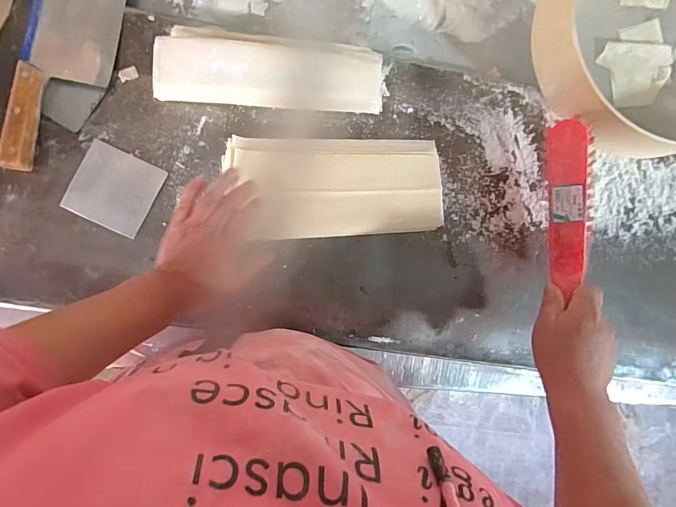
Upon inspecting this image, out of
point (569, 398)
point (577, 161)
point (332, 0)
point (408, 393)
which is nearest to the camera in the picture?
point (569, 398)

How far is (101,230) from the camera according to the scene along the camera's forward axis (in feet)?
1.441

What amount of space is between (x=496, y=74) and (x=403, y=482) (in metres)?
0.535

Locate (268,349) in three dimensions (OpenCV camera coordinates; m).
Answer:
(-0.058, 0.078, 0.328)

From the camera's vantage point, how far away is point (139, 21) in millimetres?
458

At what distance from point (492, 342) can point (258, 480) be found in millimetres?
439

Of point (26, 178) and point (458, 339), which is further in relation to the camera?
point (458, 339)

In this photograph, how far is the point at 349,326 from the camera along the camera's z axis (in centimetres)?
49.9

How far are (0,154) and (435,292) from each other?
1.676 feet

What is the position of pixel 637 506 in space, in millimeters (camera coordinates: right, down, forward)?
(242, 206, 352)

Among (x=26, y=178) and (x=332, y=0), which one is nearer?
(x=26, y=178)

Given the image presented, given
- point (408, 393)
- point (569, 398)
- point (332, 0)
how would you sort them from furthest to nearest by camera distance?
point (408, 393) → point (332, 0) → point (569, 398)

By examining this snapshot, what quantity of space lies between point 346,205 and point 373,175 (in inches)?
1.89

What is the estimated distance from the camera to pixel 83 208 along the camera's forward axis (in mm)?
435

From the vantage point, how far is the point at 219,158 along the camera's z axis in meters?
0.469

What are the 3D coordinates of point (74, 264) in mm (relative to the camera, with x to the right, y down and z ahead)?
(-293, 12, 430)

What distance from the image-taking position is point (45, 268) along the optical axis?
42.4 cm

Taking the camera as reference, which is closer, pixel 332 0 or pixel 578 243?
pixel 578 243

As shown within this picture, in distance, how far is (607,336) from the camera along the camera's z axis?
0.426 metres

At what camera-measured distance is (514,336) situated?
0.553 meters

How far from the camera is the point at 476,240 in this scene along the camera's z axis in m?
0.535

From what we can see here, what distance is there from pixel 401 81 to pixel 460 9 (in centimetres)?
13.9

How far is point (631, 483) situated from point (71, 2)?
2.396 ft
